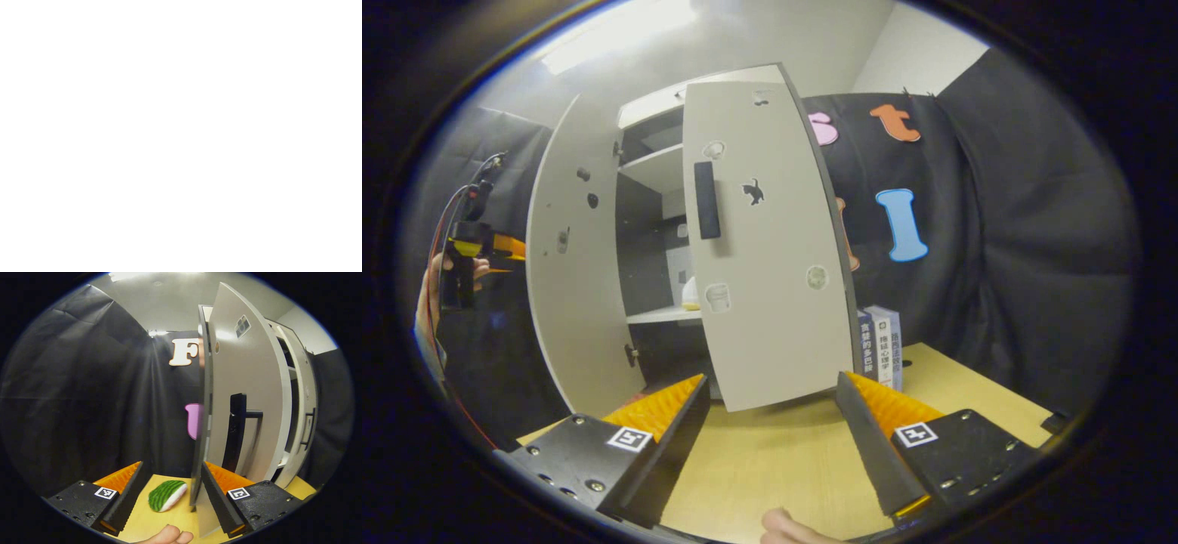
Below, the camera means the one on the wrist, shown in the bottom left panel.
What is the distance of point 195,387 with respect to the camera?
0.845 m

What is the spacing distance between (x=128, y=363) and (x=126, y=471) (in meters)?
0.671

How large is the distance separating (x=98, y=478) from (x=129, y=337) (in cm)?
87.1

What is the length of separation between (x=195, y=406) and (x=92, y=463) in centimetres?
70.2

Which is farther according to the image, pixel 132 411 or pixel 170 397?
pixel 170 397

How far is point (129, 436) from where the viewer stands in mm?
649

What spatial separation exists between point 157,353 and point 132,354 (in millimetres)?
294

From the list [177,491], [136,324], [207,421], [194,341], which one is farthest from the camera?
[194,341]

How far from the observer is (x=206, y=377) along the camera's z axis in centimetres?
29.7

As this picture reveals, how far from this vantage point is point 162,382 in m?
0.864

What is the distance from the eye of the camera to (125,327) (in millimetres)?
495

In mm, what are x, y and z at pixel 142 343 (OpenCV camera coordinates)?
(-272, -538, 735)

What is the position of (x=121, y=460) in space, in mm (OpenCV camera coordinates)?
(-326, 332, 556)

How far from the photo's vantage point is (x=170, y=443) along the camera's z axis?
0.857 metres

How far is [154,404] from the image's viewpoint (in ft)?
2.840

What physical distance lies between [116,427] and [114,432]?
0.029 m

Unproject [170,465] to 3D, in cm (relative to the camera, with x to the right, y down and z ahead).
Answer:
(-7.6, 51.6, 85.2)

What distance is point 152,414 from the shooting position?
86.5cm

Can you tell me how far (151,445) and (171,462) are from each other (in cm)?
22.0

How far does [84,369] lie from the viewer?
0.310m

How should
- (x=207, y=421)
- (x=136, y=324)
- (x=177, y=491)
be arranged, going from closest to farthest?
1. (x=207, y=421)
2. (x=177, y=491)
3. (x=136, y=324)

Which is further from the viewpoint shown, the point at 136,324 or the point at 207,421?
the point at 136,324

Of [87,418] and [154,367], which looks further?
[154,367]
